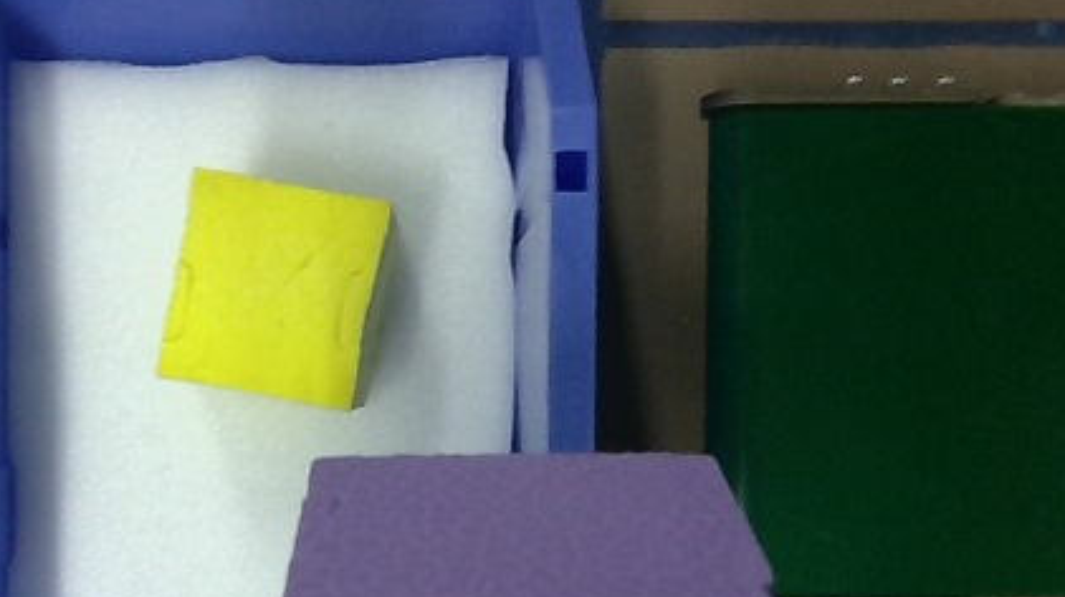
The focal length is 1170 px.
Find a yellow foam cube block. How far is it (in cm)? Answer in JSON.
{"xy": [282, 256], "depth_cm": 33.8}
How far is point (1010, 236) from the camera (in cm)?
35.4
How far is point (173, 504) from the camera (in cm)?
39.8
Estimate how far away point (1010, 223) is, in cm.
35.4
